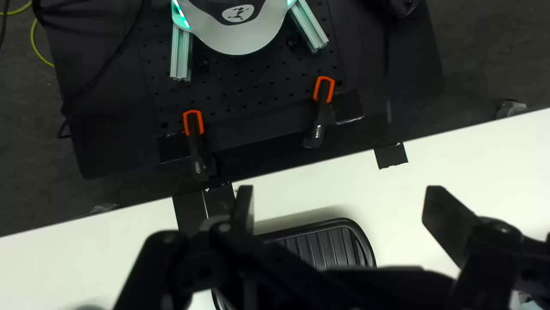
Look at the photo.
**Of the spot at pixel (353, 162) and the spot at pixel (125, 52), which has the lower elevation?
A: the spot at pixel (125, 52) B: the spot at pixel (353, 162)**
B

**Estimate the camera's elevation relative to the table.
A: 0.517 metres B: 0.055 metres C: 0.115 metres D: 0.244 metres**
A

